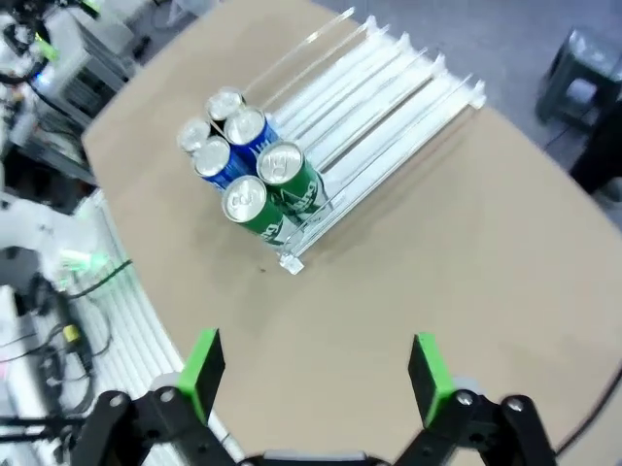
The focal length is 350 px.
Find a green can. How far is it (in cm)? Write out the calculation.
Location: (284, 169)
Endpoints: (276, 193), (308, 164)
Apparent size = √((308 - 276)² + (193 - 164)²) = 43 px
Actual size ≈ 4.7 cm
Depth = focal length · actual size / apparent size = 350 · 4.7 / 43 = 38.3 cm
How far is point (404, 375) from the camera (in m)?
0.400
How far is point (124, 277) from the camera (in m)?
0.729
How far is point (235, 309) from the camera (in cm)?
48.8
